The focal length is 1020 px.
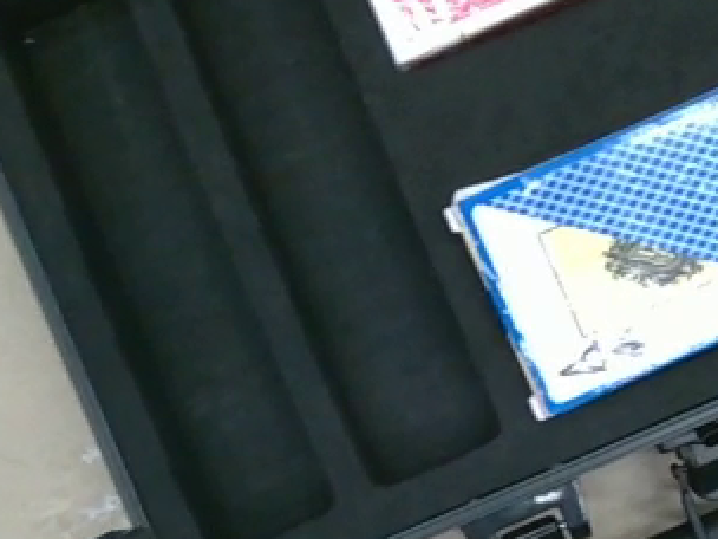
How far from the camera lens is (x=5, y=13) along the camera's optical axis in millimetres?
331

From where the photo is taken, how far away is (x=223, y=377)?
0.324 m

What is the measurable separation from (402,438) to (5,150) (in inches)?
5.60

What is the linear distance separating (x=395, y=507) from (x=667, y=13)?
6.37 inches

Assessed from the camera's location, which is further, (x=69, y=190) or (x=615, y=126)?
(x=69, y=190)

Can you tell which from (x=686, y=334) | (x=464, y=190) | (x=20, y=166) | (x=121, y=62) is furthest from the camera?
(x=121, y=62)

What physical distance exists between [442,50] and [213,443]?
0.450 ft

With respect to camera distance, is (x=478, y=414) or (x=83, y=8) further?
(x=83, y=8)

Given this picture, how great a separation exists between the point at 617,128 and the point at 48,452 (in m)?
0.219

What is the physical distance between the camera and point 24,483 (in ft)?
1.189

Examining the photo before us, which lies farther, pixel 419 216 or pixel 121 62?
pixel 121 62

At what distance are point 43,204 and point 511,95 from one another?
0.456ft

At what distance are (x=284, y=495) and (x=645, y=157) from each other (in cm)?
14.6

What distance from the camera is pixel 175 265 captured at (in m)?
0.329

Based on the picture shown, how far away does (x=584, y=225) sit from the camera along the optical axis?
280mm

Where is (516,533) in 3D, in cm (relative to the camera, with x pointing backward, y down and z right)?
(-29.0, 7.7, 4.6)

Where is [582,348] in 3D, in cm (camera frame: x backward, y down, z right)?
(-27.7, 2.2, 6.2)

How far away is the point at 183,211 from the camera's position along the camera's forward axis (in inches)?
13.00

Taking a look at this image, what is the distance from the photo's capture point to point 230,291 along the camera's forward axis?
0.324 metres

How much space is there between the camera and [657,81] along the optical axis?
291mm

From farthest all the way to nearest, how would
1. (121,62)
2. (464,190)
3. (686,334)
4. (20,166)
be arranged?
(121,62)
(20,166)
(464,190)
(686,334)

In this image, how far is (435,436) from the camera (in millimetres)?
302

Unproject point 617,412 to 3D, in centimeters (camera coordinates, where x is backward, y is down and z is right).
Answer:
(-28.1, 4.0, 7.4)
